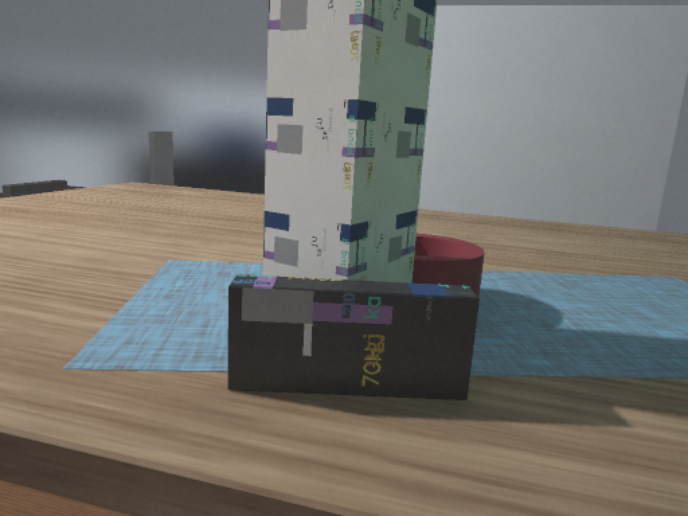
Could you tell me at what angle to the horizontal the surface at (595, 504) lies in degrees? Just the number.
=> 0
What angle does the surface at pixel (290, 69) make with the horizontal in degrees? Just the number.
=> 90
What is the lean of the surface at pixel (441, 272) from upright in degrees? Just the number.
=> 0
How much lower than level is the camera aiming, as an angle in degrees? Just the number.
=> 14
